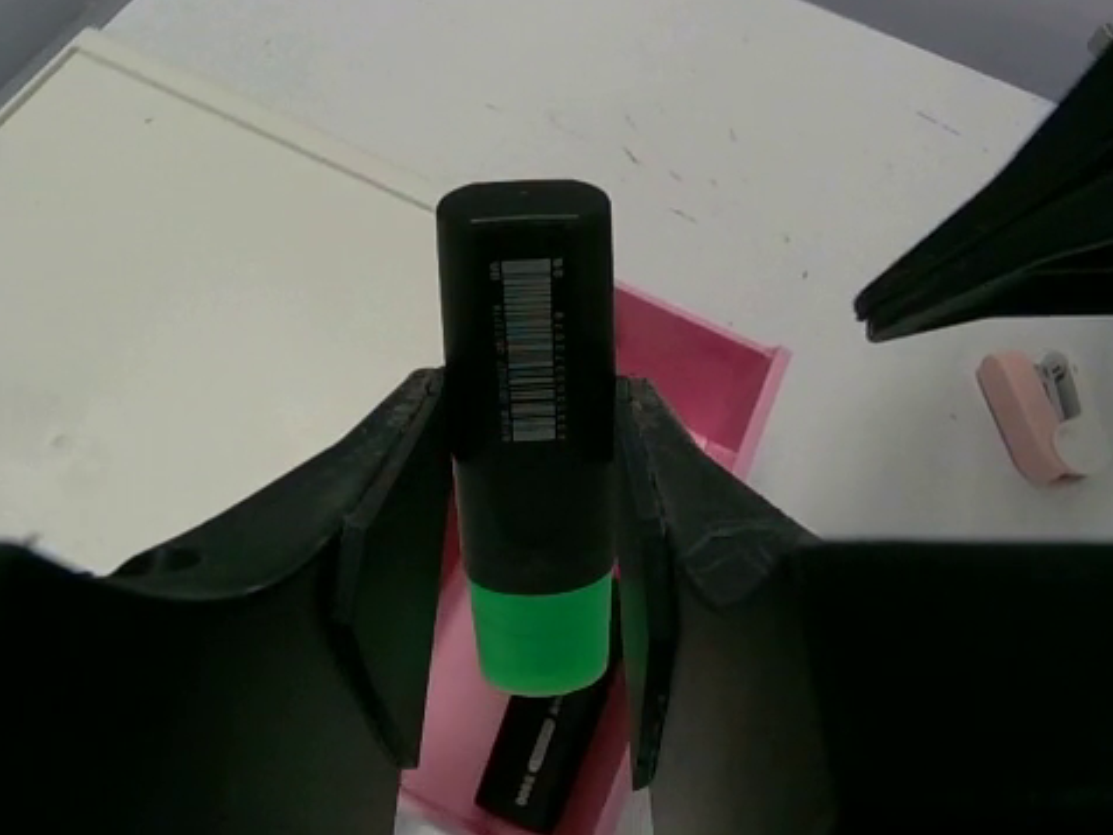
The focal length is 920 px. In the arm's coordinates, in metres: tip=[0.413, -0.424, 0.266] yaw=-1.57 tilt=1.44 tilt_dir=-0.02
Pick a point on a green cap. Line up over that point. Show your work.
Green cap: pixel (544, 644)
Going straight down, the gripper lands at: (533, 396)
Error right in the image ≈ 0.005 m
Error up in the image ≈ -0.035 m
Image right, in the arm's axes = (cos(yaw), sin(yaw)) = (cos(-1.57), sin(-1.57)) = (0.001, -1.000)
Image up, in the arm's axes = (-sin(yaw), cos(yaw)) = (1.000, 0.001)
Move = error right × image right + error up × image up = 0.005 × (0.001, -1.000) + (-0.035) × (1.000, 0.001) = (-0.035, -0.005) m
Target = tip + move = (0.413, -0.424) + (-0.035, -0.005) = (0.378, -0.429) m
Distance to move = √((-0.035)² + (-0.005)²) = 0.035 m
Lined up already (within 0.02 m)? 0.035 ≥ 0.02, so no
